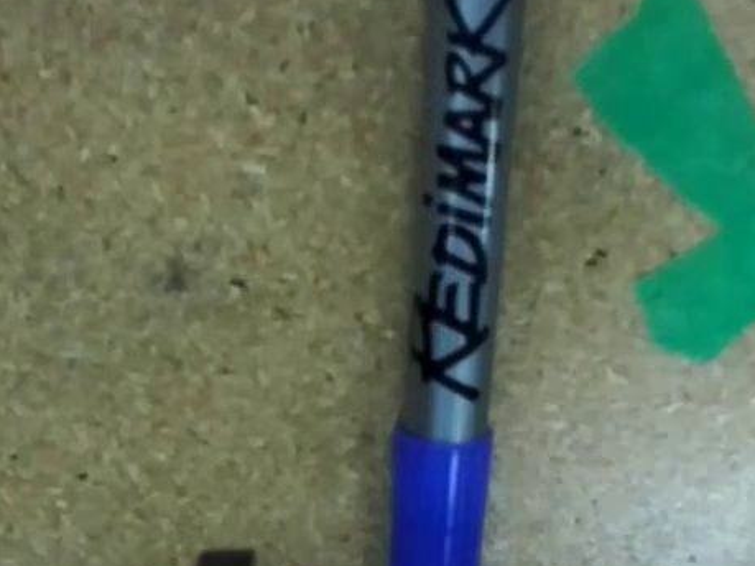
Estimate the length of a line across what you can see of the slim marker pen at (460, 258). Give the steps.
True size ≈ 1.2 cm
Endpoints: (421, 256), (500, 262)
Size in pixels = sqrt((500 - 421)^2 + (262 - 256)^2) = 79 px
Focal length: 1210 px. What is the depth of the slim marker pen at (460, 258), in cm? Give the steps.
Distance = focal length * true size / size in pixels = 1210 * 1.2 / 79 = 18.4 cm
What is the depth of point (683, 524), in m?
0.226
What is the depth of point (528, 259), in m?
0.205
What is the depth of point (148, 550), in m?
0.222
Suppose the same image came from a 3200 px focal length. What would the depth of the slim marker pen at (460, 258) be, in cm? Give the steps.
Distance = focal length * true size / size in pixels = 3200 * 1.2 / 79 = 48.6 cm
